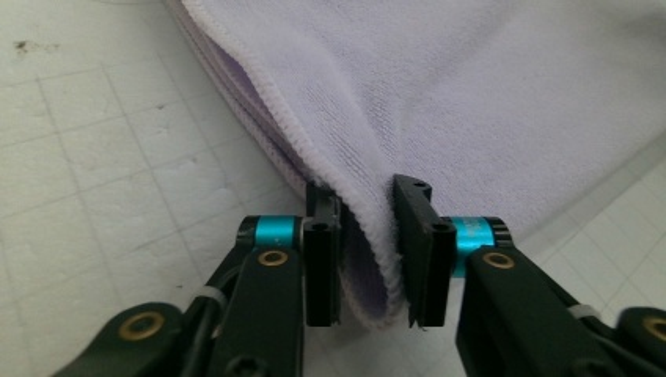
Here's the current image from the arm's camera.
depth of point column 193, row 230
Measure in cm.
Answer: Its depth is about 10.2 cm.
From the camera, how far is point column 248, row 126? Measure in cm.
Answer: Maybe 12.0 cm.
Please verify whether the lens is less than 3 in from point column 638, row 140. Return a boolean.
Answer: False
